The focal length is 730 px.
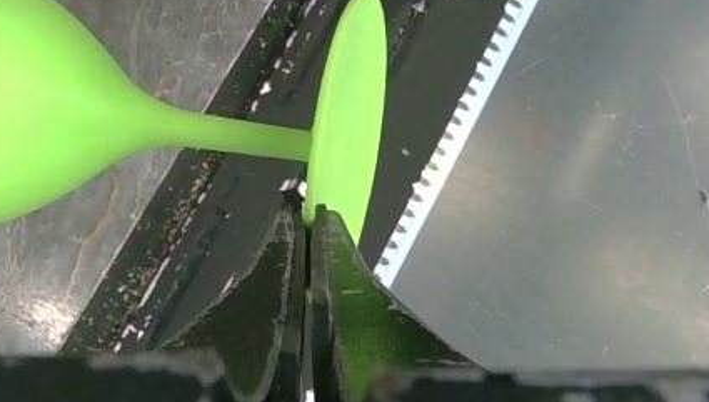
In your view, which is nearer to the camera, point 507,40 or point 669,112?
point 507,40

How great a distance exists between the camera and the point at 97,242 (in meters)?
0.407

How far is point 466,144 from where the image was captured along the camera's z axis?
1.506ft

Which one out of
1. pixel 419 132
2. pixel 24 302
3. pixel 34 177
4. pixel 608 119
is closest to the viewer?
pixel 34 177

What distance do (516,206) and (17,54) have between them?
1.172 feet

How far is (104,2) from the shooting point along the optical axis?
401 mm

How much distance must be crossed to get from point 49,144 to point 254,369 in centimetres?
11.5

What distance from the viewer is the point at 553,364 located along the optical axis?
479 millimetres

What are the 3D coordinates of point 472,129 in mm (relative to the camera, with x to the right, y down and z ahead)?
(74, -46, 459)

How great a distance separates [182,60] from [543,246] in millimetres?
254

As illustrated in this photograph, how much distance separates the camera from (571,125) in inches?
18.76

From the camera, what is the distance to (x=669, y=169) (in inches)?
19.55

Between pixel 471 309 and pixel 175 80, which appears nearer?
pixel 175 80

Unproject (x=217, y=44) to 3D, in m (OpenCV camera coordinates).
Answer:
(-0.081, -0.093, 0.419)

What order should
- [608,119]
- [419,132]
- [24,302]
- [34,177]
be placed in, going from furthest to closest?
[608,119] → [419,132] → [24,302] → [34,177]

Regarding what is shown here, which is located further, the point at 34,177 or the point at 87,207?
the point at 87,207

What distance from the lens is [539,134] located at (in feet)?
1.546

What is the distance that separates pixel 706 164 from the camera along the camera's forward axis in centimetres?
50.4

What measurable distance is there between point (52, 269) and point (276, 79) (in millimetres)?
167

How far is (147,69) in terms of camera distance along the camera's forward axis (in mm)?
409

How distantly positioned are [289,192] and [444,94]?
0.378 feet

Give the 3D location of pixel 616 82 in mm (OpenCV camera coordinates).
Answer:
(174, -79, 484)

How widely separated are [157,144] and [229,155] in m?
0.249
